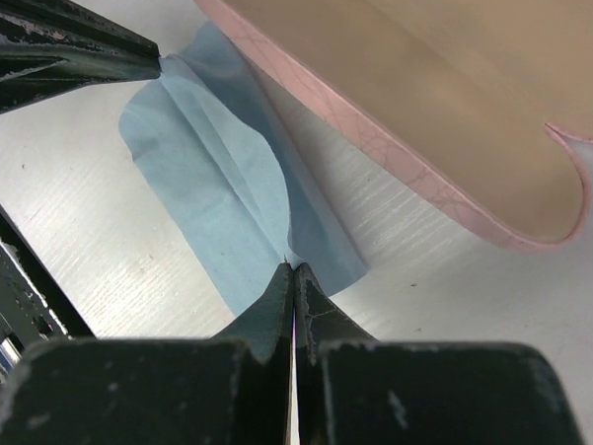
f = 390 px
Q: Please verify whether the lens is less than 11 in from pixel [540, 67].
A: yep
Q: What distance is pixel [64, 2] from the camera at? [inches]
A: 4.9 in
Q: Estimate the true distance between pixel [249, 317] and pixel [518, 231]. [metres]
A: 0.079 m
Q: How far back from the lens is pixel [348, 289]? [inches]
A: 7.0 in
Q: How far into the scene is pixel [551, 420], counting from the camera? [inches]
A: 1.2 in
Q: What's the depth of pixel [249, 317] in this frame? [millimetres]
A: 92 mm
